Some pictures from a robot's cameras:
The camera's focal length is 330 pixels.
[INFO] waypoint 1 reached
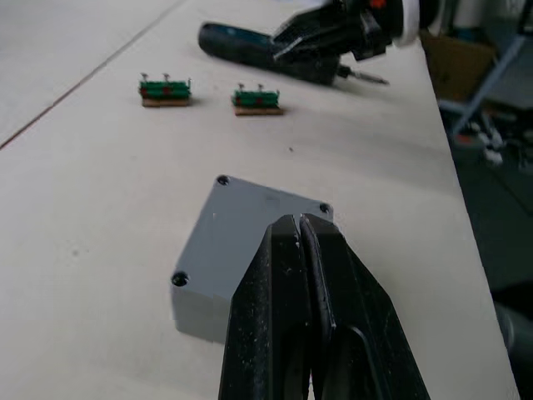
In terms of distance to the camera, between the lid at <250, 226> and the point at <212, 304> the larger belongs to the lid at <250, 226>.
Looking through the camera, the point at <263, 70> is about 393 millimeters away.
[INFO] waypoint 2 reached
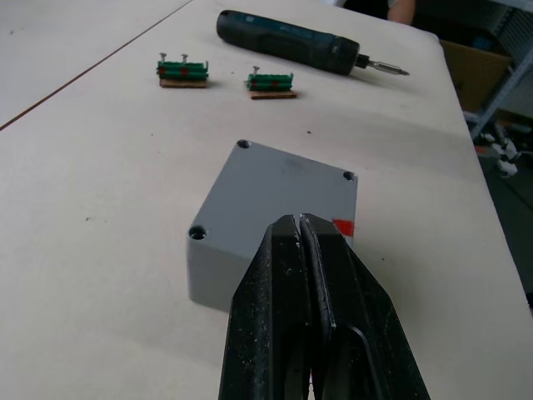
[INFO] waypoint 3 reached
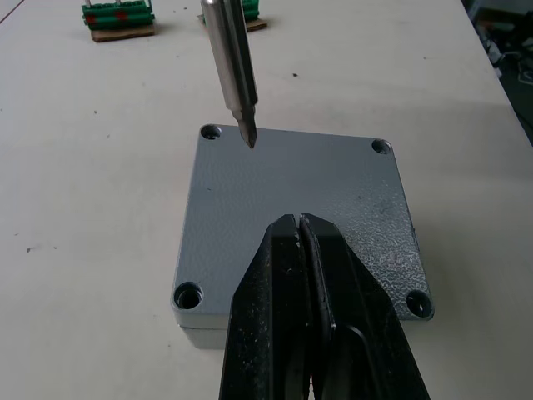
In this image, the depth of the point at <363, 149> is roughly 131 millimeters.
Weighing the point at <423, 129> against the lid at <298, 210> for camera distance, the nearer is the lid at <298, 210>.
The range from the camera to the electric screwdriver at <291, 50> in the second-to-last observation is 379 millimeters.
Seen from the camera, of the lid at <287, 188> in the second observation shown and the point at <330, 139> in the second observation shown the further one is the point at <330, 139> in the second observation shown.
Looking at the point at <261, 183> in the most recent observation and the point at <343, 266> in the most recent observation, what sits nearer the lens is the point at <343, 266> in the most recent observation.
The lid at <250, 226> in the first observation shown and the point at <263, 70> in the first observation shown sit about 275 millimeters from each other.
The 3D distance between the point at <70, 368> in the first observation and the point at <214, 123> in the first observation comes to 223 millimeters.
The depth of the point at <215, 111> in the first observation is 325 millimeters.
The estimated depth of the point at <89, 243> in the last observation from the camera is 152 millimeters.
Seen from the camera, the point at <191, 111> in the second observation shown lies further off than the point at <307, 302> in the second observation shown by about 231 millimeters.
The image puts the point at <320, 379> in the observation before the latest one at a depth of 62 millimeters.
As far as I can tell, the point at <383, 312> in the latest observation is 62 millimeters from the camera.
